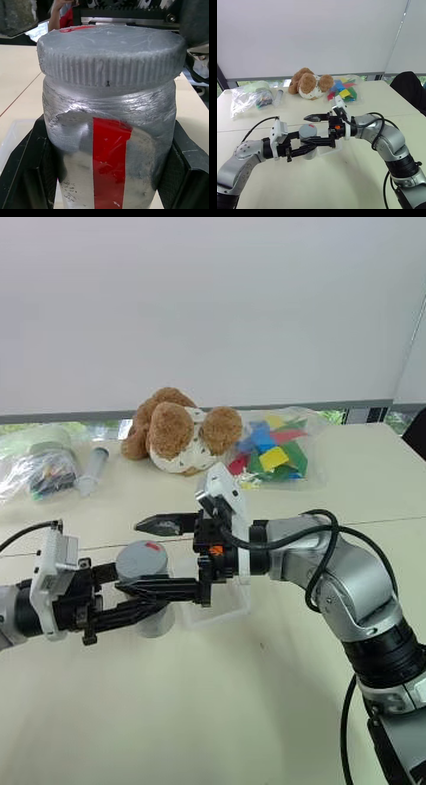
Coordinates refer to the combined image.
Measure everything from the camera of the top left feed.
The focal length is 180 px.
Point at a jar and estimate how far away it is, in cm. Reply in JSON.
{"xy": [109, 128], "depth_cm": 5.6}
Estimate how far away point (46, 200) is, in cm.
6.7
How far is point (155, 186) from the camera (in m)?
0.072
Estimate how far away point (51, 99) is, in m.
0.061
